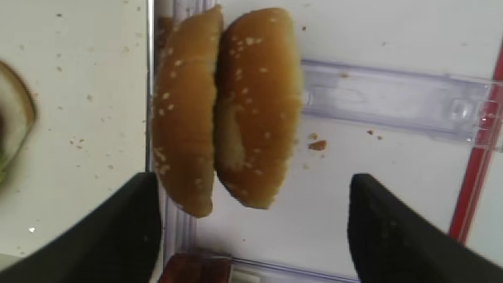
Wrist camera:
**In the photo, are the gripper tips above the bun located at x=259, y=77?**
no

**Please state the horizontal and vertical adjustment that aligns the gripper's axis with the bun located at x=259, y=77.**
right by 0.1 inches, up by 1.0 inches

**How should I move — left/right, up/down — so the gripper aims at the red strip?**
right by 4.8 inches, down by 3.6 inches

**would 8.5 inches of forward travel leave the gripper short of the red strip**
no

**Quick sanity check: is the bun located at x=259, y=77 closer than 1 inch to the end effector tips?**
no

